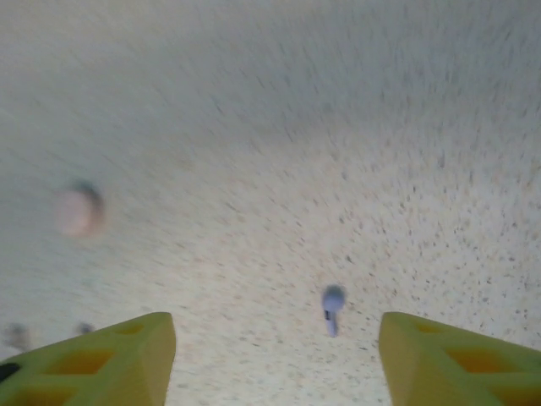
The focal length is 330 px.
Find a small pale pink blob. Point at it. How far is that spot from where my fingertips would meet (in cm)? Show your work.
Where the fingertips would meet: pixel (276, 329), depth ≈ 9.3 cm
Small pale pink blob: pixel (78, 207), depth ≈ 31.9 cm
Ahead = object depth - fingertip depth = 31.9 - 9.3 = 22.6 cm
Right of the fingertips ≈ -18.9 cm
Down from the fingertips ≈ -3.3 cm
Distance = √(ahead² + right² + down²) = √(22.6² + (-18.9)² + (-3.3)²) = 29.6 cm
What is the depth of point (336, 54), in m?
0.291
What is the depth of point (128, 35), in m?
0.359
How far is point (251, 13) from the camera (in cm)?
32.0
